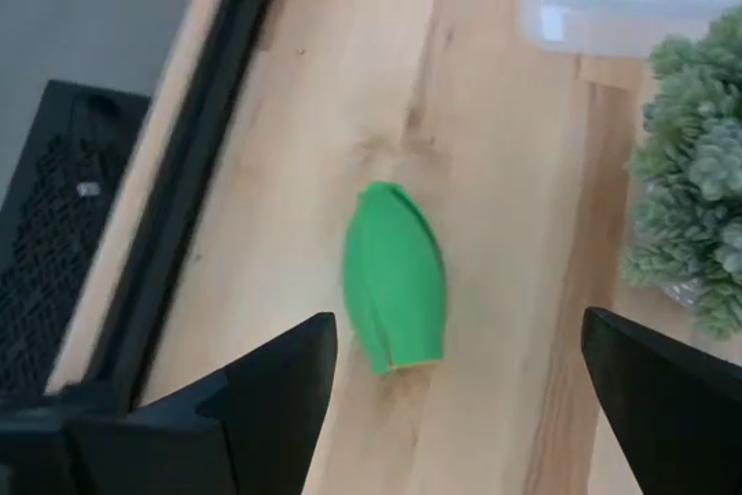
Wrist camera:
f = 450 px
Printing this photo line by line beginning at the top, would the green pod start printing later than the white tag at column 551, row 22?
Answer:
yes
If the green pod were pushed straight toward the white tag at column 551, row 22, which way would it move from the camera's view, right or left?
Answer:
right
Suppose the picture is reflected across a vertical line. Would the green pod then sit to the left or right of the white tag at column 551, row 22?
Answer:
right
